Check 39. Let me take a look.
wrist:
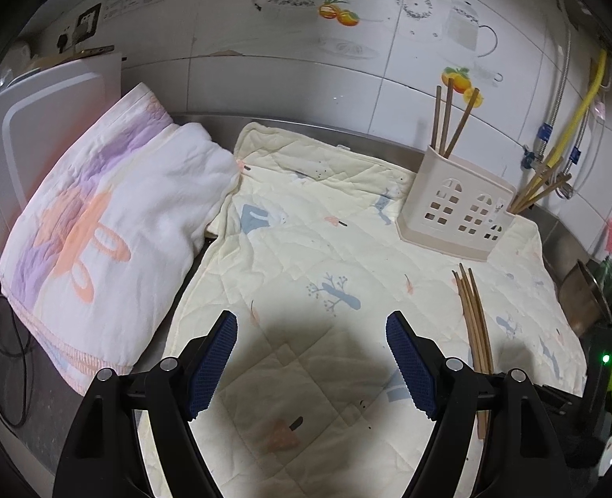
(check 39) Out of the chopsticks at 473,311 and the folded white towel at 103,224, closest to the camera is the folded white towel.
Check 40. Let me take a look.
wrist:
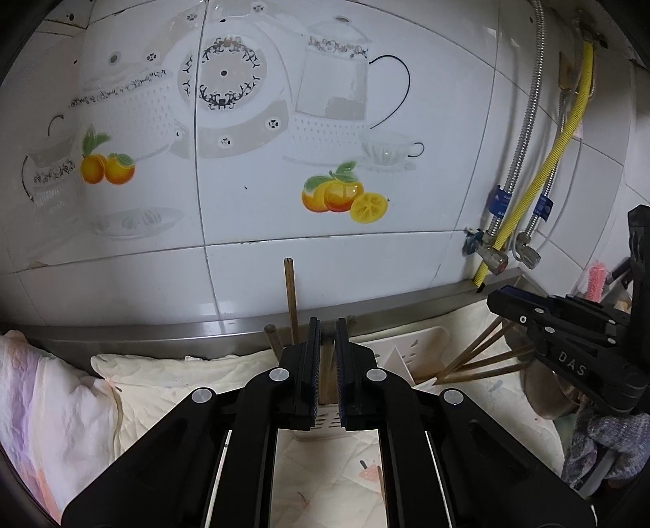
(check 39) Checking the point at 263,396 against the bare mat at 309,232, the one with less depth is the point at 263,396.
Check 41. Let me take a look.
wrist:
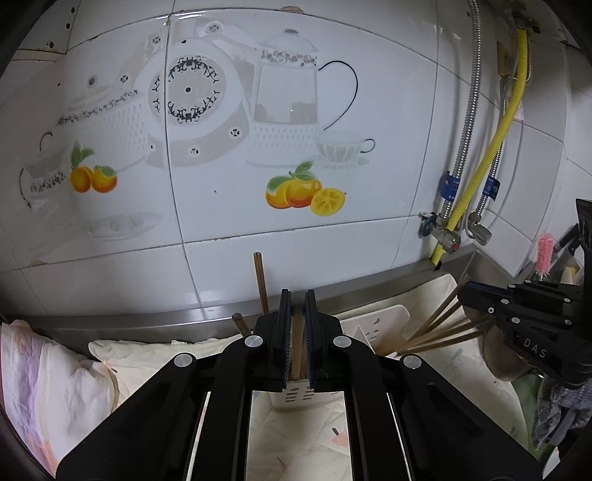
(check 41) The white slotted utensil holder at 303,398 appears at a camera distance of 24.4 centimetres.
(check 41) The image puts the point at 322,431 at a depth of 24.2 centimetres.
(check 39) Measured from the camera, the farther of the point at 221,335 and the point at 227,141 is the point at 227,141.
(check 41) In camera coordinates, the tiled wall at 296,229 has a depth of 28.2 centimetres.
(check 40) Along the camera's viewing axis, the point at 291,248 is 27.0 centimetres out.
